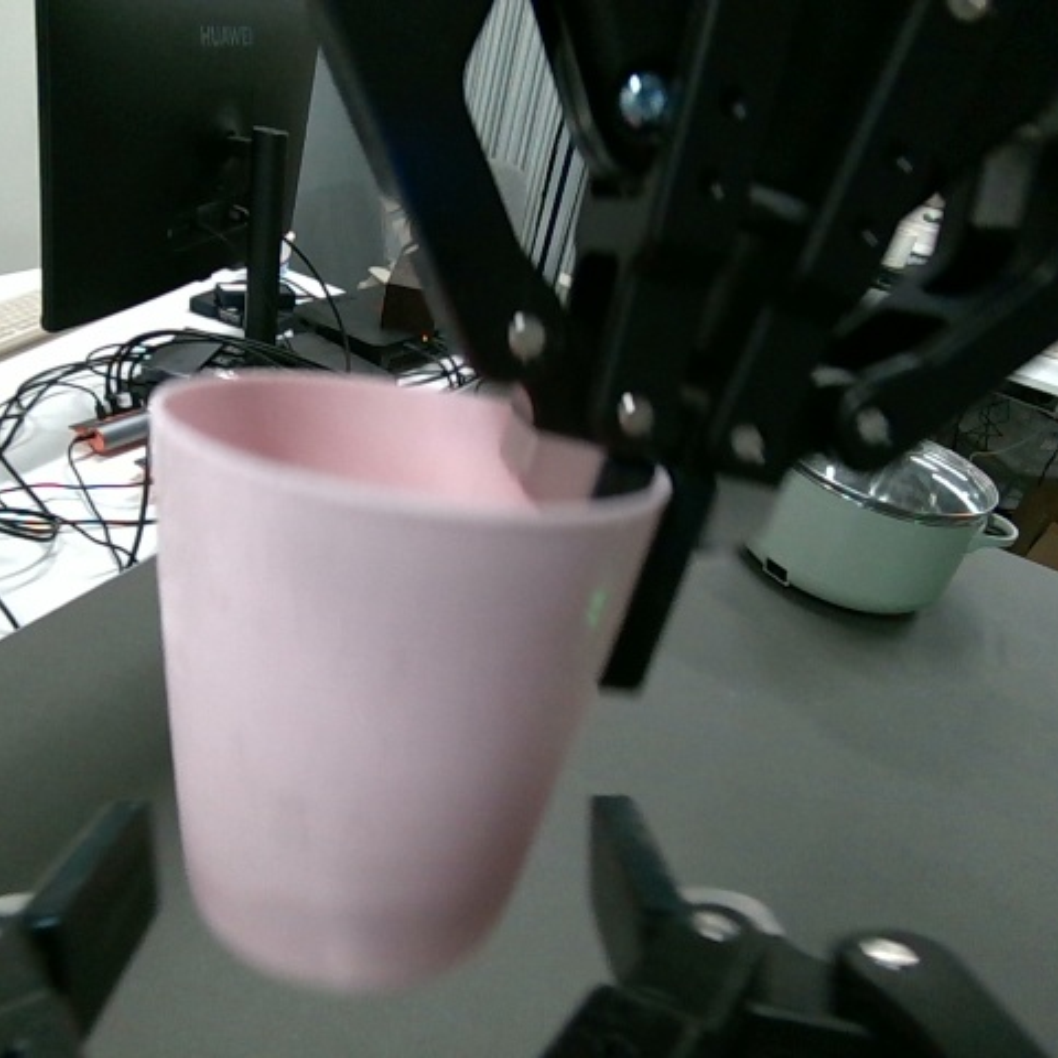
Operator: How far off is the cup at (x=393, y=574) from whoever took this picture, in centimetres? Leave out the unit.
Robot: 10.4
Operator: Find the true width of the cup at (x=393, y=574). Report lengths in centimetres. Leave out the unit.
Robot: 6.3
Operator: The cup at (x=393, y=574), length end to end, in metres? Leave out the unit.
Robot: 0.104
